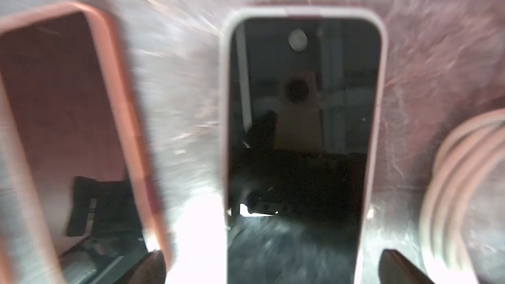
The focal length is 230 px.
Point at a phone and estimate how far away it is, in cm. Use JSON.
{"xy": [305, 57], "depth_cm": 11.3}
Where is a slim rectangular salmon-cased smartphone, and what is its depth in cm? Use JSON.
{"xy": [60, 93], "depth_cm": 12.9}
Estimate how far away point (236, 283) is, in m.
0.136
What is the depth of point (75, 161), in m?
0.135
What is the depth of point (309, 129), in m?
0.118
